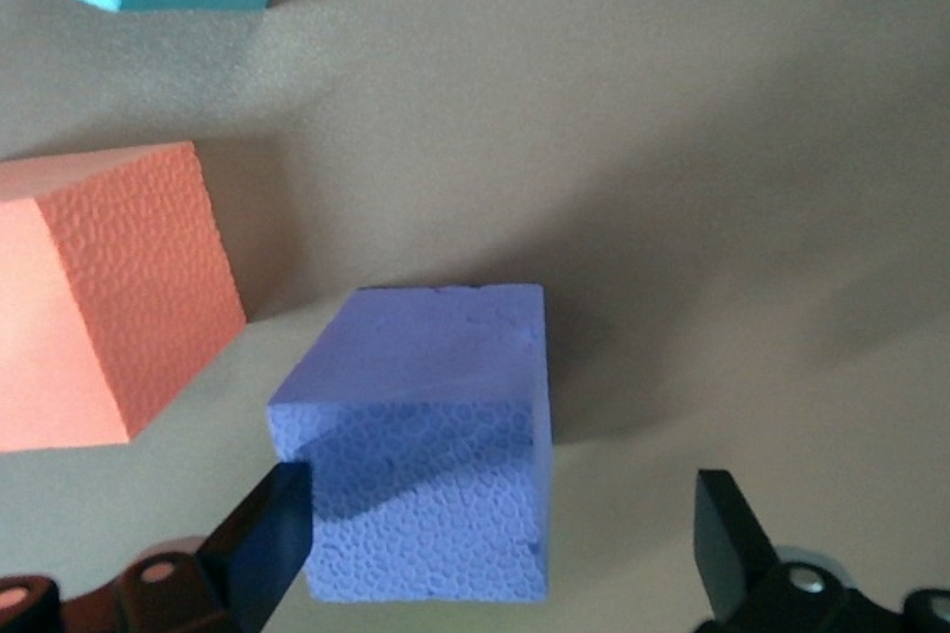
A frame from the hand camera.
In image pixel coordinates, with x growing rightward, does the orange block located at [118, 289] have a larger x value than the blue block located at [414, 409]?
No
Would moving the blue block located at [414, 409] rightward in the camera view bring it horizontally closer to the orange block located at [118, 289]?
No
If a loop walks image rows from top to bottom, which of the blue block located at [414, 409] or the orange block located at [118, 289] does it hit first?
The orange block
